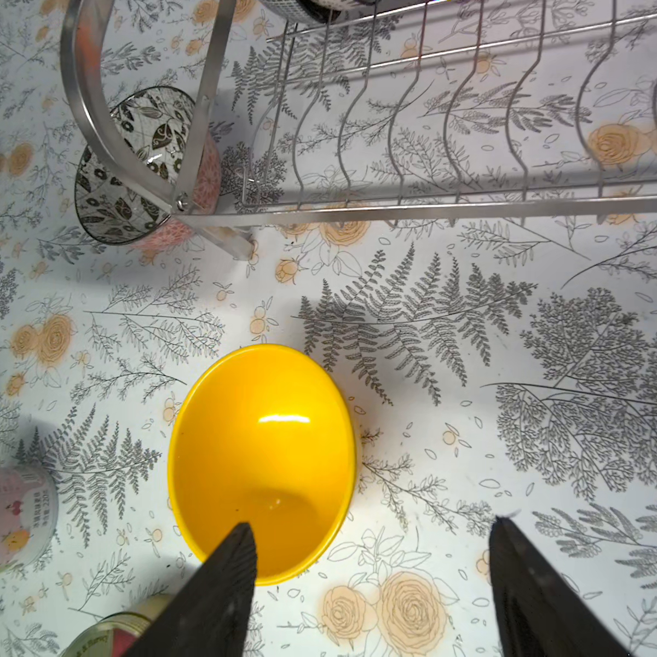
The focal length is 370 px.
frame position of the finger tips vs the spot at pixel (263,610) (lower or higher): higher
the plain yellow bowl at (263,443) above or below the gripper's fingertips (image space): above
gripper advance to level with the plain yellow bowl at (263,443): 4.9 inches
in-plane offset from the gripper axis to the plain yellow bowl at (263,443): 2.8 inches left / 3.3 inches down
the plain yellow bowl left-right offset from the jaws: 2.8 inches left
